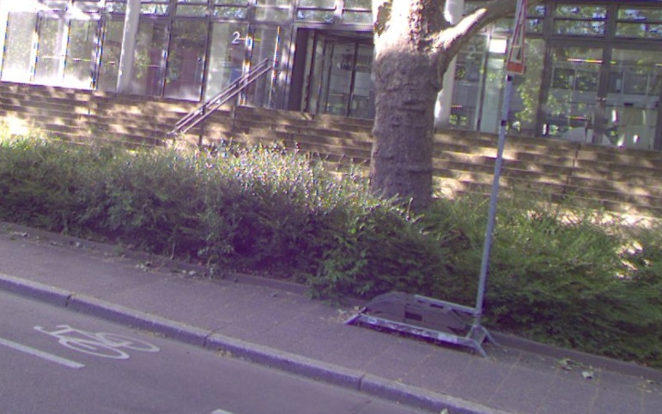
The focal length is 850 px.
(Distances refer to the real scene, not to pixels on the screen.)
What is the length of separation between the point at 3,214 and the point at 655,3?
15.4m

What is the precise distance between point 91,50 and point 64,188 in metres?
21.3

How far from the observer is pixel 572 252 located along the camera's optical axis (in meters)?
8.64

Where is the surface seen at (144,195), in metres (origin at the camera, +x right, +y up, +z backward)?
(-2.07, 0.11, -9.33)

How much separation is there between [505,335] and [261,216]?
252cm

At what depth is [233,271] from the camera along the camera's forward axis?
8899mm

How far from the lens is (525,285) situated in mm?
8154

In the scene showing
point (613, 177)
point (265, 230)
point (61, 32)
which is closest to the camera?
point (265, 230)

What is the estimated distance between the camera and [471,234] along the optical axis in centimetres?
910

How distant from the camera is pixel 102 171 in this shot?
980 cm

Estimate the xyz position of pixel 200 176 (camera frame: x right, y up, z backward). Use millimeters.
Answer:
(-1496, 325, -9747)

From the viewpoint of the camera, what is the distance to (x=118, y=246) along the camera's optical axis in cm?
957

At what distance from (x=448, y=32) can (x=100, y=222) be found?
169 inches

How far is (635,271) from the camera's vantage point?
29.6 feet

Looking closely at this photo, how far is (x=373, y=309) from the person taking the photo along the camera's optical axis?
7763 mm

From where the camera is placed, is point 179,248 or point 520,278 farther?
point 179,248

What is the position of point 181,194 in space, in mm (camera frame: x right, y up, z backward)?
(-1661, 118, -9417)

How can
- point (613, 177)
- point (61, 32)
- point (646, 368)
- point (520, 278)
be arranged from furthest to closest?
point (61, 32), point (613, 177), point (520, 278), point (646, 368)

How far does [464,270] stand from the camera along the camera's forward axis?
8387 mm

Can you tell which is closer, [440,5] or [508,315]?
[508,315]

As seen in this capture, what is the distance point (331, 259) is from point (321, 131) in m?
8.82

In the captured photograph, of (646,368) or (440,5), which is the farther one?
(440,5)

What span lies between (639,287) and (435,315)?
7.24 feet
